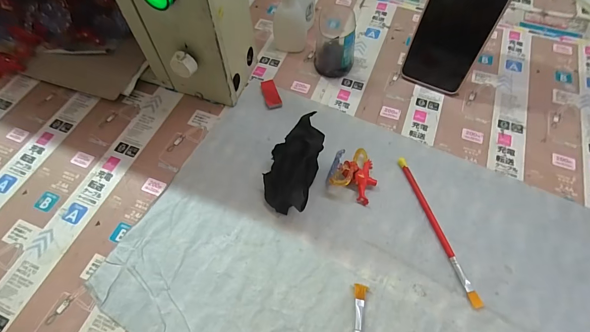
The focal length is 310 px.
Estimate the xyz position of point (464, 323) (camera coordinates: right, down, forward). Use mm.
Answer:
(144, 134, 267)

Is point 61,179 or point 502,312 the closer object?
point 502,312

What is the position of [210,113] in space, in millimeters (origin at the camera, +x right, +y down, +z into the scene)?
(-105, -65, 389)

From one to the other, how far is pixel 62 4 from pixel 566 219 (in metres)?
0.61

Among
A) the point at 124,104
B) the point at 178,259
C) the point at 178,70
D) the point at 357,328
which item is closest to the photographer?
the point at 357,328

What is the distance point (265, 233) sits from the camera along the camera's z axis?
1.019ft

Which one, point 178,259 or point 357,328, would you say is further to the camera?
point 178,259

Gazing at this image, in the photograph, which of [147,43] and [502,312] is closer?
[502,312]

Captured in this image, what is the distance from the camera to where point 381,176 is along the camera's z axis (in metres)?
0.34

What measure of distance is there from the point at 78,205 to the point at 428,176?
0.37 metres

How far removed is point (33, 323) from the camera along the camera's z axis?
0.896ft

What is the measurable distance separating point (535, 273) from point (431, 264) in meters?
0.09

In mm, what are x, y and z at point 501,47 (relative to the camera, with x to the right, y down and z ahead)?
(287, -165, 436)

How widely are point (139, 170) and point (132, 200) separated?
37 mm

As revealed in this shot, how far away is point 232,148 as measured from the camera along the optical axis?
36.1 centimetres

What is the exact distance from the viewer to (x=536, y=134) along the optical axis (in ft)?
1.19

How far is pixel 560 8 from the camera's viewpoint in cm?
47.0

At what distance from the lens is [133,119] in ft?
1.26

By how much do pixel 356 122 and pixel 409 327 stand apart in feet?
0.72

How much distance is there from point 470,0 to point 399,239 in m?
0.42

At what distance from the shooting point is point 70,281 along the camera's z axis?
29.0 centimetres

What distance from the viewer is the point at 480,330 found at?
26.5cm

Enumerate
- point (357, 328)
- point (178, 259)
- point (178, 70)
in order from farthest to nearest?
point (178, 70) → point (178, 259) → point (357, 328)
